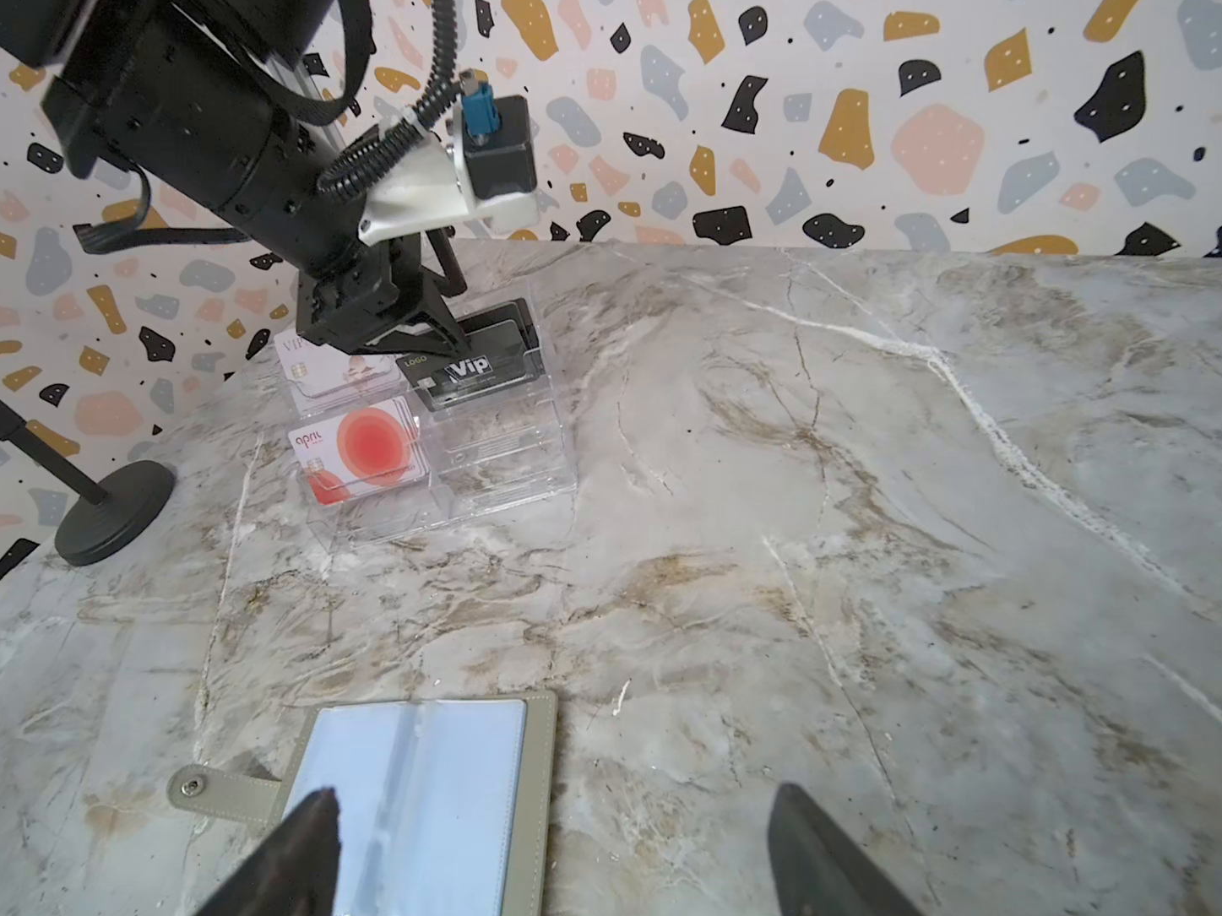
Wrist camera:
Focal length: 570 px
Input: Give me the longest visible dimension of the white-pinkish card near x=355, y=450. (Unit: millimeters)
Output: about 91 millimetres
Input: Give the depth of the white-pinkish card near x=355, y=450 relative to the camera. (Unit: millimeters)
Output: about 408 millimetres
